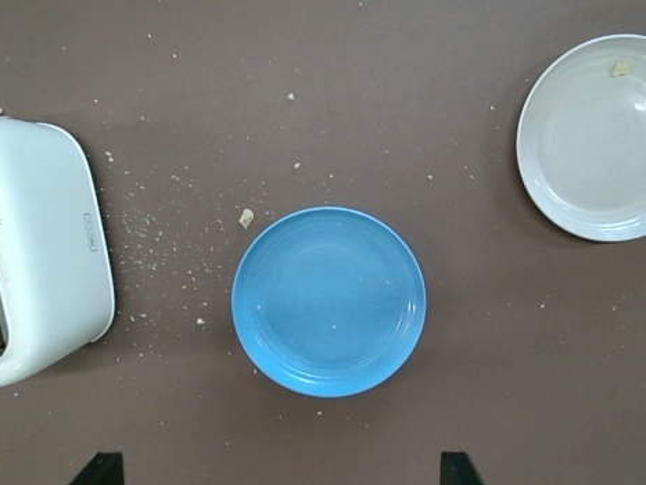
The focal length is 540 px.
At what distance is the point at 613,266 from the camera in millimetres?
564

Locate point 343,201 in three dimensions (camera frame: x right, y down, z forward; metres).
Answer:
(0.021, -0.042, 0.561)

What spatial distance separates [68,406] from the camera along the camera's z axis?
0.587m

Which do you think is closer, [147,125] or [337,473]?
[147,125]

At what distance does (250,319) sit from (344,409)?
0.145 m

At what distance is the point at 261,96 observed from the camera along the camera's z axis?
1.805 ft

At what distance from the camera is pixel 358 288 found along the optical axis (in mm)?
563

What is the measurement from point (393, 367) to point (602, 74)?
1.186ft

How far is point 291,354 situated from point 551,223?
11.97 inches

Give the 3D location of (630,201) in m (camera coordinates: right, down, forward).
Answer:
(0.312, -0.041, 0.547)

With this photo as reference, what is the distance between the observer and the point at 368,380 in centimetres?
55.8

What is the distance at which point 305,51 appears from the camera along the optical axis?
54.5cm

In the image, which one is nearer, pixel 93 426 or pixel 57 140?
pixel 57 140

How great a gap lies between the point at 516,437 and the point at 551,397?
59 mm

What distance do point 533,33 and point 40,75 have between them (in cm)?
49.9

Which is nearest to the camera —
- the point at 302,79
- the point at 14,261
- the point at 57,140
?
the point at 14,261

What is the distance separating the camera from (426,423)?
585 millimetres

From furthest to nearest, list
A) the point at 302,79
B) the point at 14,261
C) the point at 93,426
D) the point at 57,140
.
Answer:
the point at 93,426 → the point at 302,79 → the point at 57,140 → the point at 14,261

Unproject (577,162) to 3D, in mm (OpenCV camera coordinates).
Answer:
(255, -80, 541)

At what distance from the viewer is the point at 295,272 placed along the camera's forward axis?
22.12 inches

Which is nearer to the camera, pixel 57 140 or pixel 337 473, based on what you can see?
pixel 57 140

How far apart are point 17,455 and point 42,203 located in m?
0.332

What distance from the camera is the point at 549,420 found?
583 millimetres
